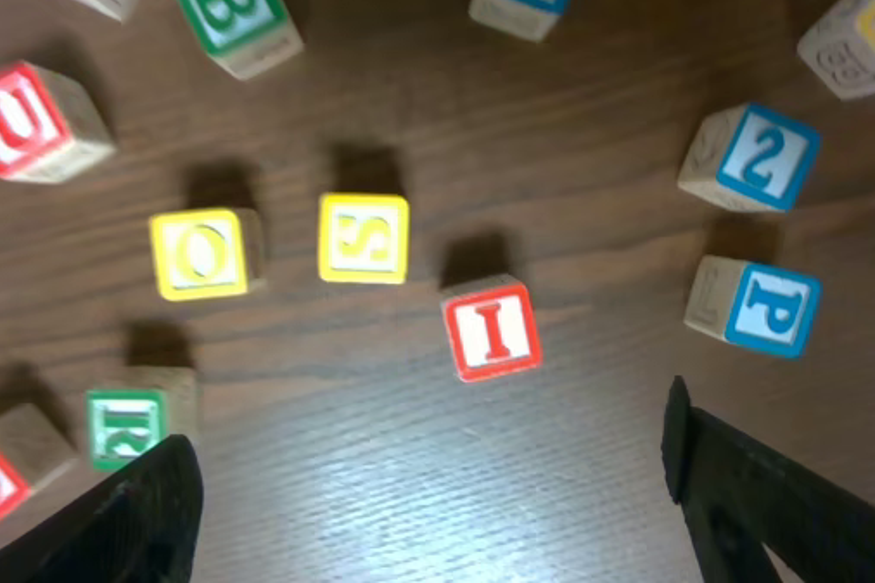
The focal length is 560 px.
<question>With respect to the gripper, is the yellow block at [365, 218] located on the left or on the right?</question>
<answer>Hmm, left.</answer>
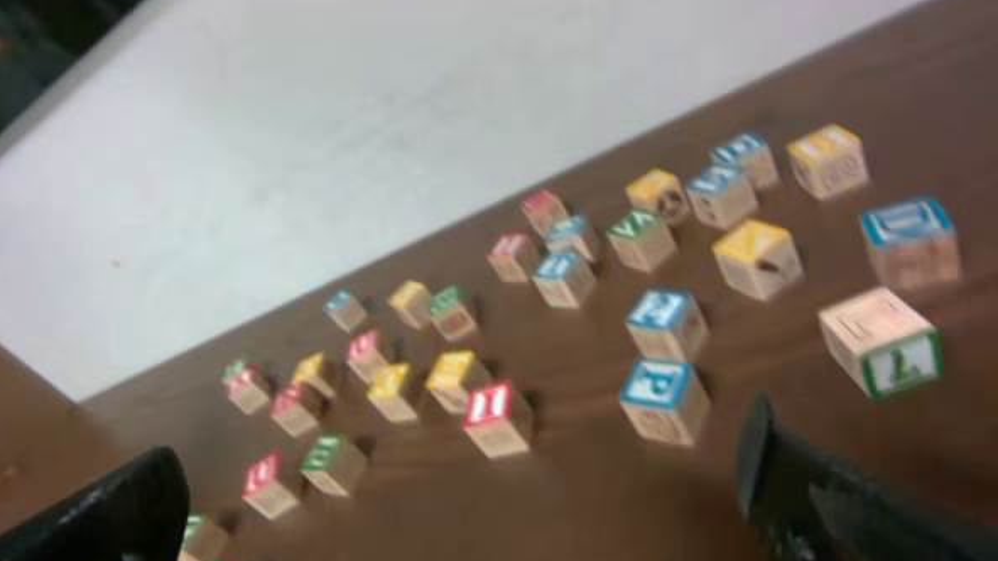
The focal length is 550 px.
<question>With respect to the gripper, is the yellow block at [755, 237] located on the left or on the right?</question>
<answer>Hmm, right.</answer>
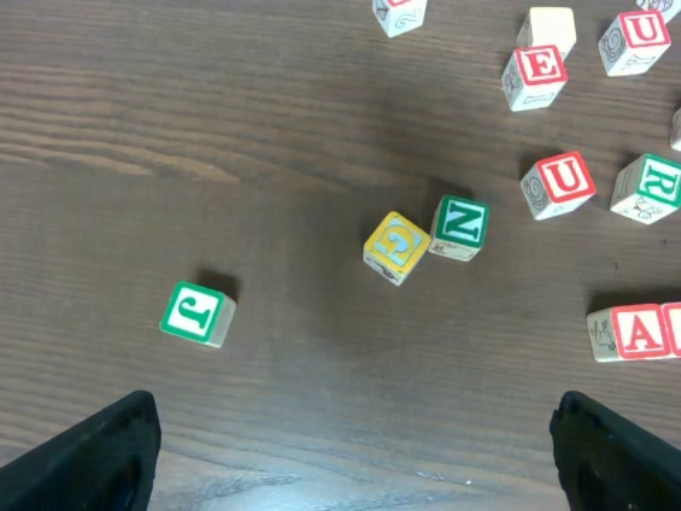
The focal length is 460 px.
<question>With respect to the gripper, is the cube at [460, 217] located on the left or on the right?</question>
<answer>Hmm, right.</answer>
